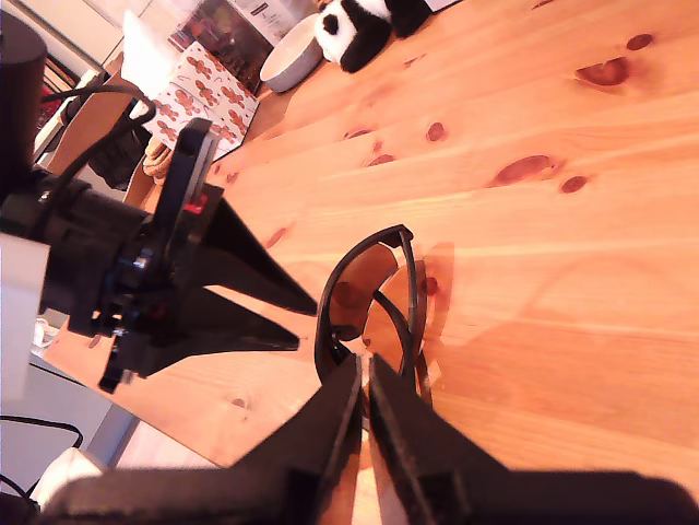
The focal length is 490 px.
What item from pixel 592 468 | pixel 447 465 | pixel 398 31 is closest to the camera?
pixel 447 465

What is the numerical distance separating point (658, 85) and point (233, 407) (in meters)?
0.355

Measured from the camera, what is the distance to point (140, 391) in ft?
1.650

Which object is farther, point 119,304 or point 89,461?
point 89,461

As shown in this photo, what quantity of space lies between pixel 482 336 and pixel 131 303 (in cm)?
18.3

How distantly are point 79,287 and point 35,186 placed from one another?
5.1 cm

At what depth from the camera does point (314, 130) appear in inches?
22.51

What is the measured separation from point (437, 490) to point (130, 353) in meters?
0.239

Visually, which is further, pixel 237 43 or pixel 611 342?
pixel 237 43

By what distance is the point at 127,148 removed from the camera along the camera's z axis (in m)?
1.084

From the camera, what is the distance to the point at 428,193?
14.42 inches

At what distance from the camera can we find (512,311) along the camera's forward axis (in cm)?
26.3

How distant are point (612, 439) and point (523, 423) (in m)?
0.038

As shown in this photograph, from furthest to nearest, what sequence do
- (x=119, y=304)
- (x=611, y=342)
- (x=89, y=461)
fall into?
(x=89, y=461) > (x=119, y=304) > (x=611, y=342)

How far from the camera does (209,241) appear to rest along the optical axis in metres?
0.279

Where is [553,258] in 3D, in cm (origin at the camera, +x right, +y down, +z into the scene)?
(10.4, -0.4, 26.4)

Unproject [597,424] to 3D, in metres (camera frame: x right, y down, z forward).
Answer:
(0.100, 0.066, 0.207)

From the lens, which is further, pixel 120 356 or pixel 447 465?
pixel 120 356

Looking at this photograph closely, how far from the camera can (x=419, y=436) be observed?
8.8cm

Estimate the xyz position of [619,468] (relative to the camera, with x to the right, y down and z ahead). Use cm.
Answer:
(10.2, 7.9, 19.2)

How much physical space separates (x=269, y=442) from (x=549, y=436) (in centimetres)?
16.9

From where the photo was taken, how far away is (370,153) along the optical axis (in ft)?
1.498

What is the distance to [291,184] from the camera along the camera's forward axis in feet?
1.760
